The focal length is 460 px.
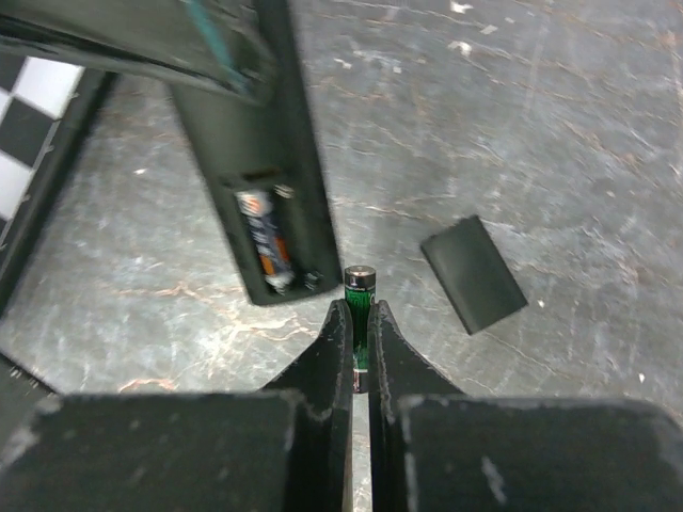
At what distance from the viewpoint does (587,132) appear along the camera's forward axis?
0.858 feet

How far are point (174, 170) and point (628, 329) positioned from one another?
298mm

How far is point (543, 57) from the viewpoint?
0.870 ft

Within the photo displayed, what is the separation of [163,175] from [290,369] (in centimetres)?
25.3

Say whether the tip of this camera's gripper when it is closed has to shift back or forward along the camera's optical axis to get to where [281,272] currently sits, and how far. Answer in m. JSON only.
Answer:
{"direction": "forward", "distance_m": 0.022}

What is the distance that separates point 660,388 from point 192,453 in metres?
0.306

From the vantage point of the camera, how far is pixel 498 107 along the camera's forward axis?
10.64 inches

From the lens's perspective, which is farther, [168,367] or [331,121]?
[168,367]

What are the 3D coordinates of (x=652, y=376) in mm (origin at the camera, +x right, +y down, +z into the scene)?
(182, 70, 258)

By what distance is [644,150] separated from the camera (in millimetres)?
256

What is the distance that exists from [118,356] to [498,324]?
24.9 centimetres

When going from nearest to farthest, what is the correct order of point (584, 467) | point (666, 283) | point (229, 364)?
point (584, 467)
point (666, 283)
point (229, 364)

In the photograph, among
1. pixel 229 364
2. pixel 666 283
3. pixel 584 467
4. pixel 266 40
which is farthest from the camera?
pixel 229 364

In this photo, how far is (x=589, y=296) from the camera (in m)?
0.263

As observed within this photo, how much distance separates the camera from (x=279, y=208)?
155mm

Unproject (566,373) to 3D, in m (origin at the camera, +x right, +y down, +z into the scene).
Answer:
(0.134, 0.070, 0.267)

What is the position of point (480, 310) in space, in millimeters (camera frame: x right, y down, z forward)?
(82, 32, 265)

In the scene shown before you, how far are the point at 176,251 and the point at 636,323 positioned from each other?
0.288 m

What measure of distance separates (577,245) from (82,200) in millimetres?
320

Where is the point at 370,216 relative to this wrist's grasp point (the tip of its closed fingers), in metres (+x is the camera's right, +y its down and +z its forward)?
(0.011, -0.042, 0.136)

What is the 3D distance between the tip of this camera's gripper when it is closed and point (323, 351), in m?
0.050

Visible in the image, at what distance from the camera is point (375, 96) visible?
283 millimetres

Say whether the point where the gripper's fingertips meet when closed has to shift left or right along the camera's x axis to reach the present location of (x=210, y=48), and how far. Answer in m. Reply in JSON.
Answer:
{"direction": "left", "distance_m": 0.040}

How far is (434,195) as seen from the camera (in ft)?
0.913

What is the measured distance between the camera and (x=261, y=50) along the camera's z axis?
12.0cm

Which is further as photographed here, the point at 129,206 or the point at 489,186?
the point at 129,206

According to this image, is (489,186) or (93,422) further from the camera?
(489,186)
